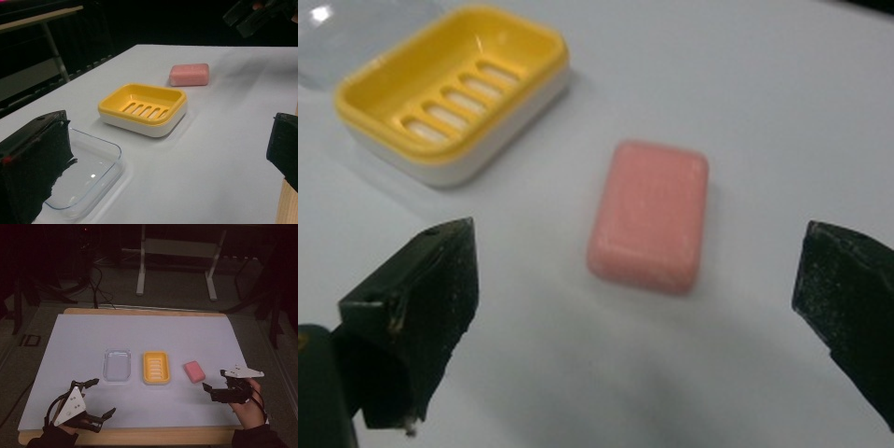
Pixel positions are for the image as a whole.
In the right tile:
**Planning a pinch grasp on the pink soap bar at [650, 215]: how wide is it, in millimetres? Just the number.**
50

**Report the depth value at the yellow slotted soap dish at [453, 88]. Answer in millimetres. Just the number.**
270

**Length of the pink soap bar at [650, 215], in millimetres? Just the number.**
77

